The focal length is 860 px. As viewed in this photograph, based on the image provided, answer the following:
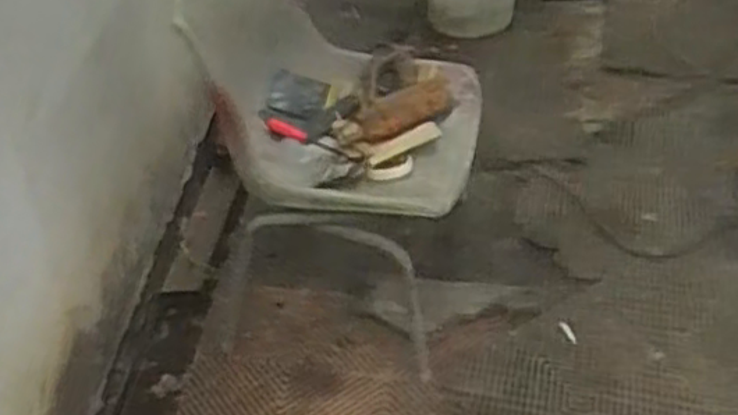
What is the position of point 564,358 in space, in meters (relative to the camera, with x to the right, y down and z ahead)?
(0.385, 0.297, 1.739)

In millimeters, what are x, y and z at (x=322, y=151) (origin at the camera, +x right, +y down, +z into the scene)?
(-87, -105, 1606)

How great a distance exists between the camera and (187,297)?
6.954ft

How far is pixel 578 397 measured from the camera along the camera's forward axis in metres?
1.679

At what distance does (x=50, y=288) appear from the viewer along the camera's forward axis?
1.461m

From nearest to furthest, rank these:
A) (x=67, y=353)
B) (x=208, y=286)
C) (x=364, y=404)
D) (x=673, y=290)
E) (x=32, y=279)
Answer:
(x=32, y=279) → (x=67, y=353) → (x=364, y=404) → (x=673, y=290) → (x=208, y=286)

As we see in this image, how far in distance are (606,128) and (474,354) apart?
868mm

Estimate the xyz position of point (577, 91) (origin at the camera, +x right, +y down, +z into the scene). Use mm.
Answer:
(576, -323, 2417)

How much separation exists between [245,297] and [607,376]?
2.460 ft

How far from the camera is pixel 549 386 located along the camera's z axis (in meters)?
1.703

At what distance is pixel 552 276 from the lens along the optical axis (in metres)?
1.949

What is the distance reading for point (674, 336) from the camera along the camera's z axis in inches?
71.03

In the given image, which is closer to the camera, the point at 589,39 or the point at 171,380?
the point at 171,380

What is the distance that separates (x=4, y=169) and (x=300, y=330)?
0.779m

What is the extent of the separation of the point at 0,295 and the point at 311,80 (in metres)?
0.757

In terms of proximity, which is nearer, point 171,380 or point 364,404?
point 364,404

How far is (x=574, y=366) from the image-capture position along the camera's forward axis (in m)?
1.726

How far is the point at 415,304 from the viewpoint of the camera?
5.961ft

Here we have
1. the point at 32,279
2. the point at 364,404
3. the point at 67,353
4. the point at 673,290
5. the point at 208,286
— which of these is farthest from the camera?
the point at 208,286

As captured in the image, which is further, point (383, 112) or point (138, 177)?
point (138, 177)

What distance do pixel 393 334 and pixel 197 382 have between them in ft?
1.399

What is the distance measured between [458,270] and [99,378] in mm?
802

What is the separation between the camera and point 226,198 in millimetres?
2110
